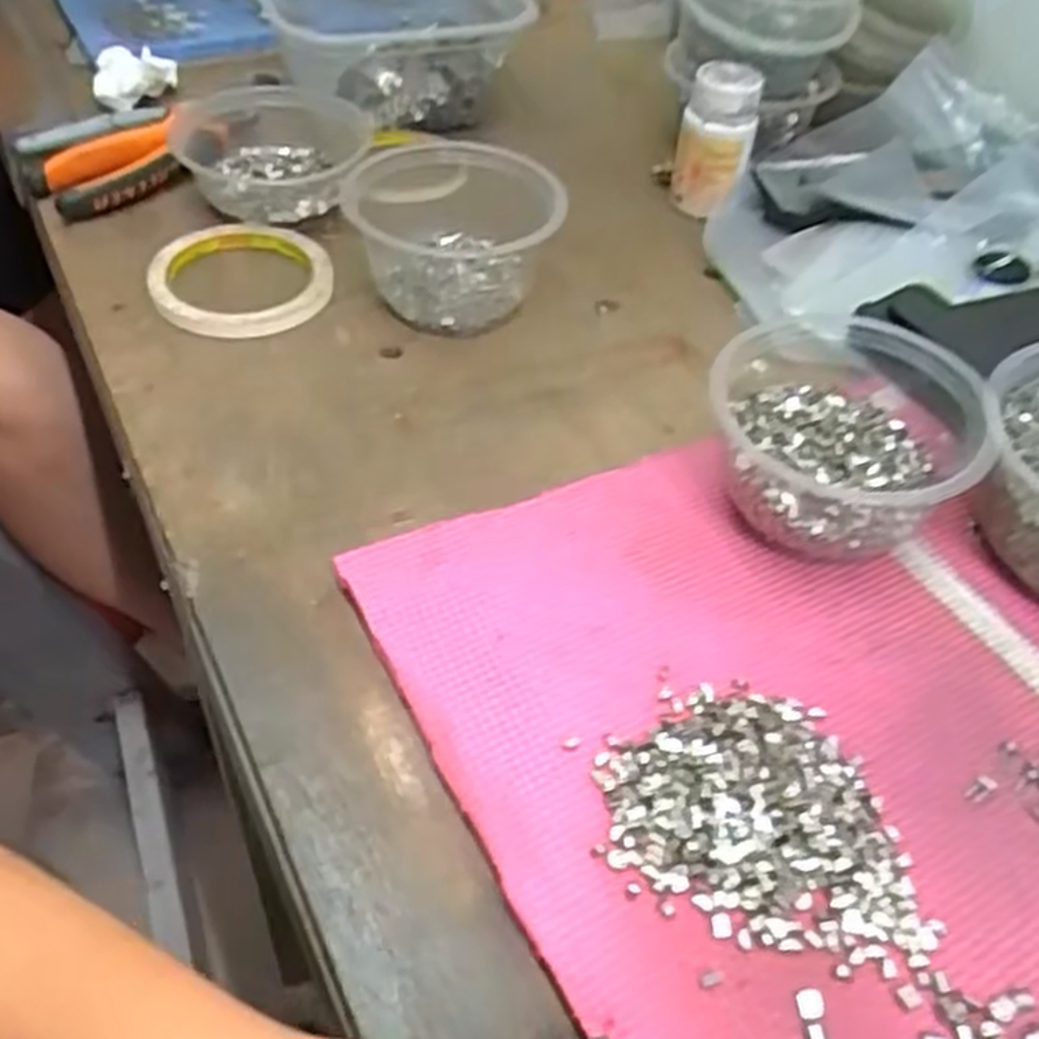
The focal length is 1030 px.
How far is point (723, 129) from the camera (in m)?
0.615
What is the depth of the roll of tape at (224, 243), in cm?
57.4
